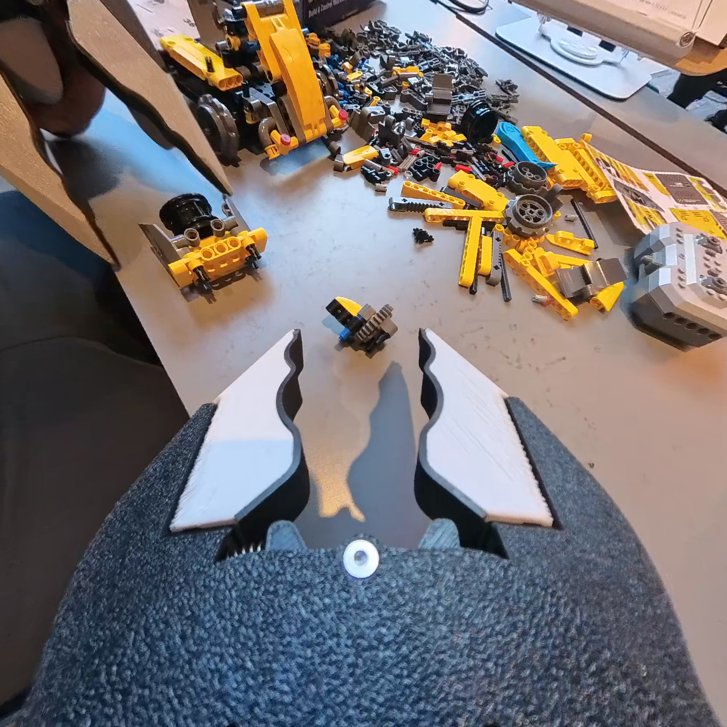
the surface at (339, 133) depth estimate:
275mm
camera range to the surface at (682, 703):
41mm
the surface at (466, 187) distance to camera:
271mm
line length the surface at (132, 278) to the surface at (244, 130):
157mm
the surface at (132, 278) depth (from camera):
189mm
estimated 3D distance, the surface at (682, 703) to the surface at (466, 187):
310mm
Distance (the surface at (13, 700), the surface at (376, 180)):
404mm
